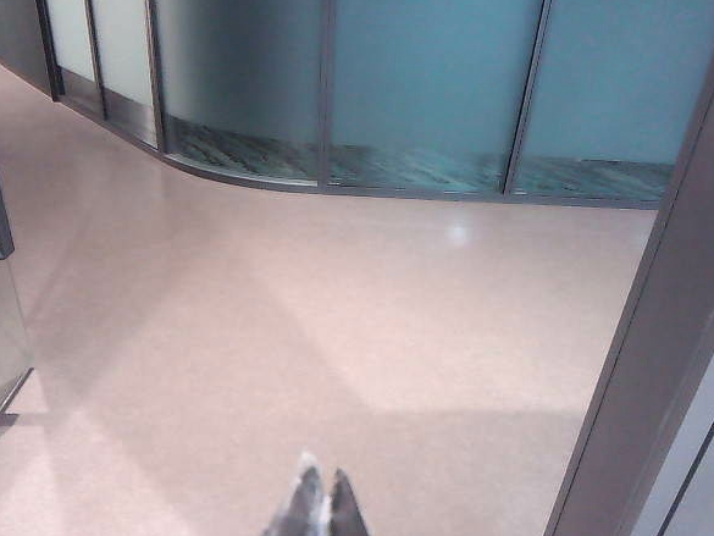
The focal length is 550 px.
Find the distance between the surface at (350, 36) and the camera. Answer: 2.39 metres
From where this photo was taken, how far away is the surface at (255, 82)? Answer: 2.49 metres
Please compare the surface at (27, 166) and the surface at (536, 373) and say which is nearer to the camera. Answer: the surface at (536, 373)
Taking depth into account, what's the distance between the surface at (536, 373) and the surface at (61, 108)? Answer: 3.30 metres
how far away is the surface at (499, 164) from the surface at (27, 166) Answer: 2.23 metres
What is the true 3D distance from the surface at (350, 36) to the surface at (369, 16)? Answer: 0.11 metres
